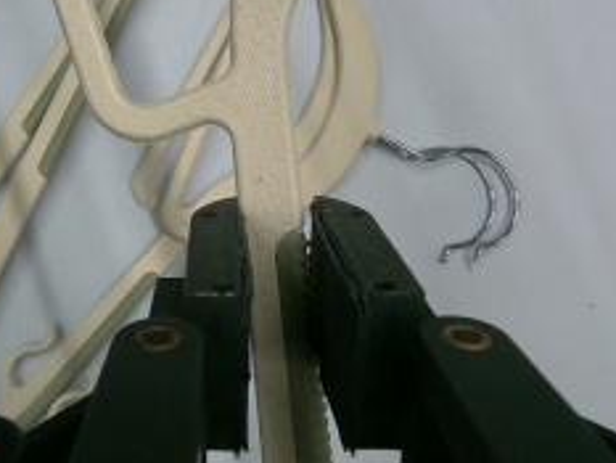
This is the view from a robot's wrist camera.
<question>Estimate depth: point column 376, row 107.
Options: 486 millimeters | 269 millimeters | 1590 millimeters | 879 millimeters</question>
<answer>269 millimeters</answer>
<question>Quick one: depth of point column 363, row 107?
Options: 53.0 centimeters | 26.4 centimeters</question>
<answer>26.4 centimeters</answer>
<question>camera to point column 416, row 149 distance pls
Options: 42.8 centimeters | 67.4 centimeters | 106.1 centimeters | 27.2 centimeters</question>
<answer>27.2 centimeters</answer>
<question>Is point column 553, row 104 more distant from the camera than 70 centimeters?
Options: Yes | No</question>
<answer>No</answer>
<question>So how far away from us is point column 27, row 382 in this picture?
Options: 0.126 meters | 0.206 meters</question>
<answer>0.206 meters</answer>
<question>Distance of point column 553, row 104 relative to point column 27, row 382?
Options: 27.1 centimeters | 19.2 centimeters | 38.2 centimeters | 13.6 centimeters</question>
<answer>27.1 centimeters</answer>
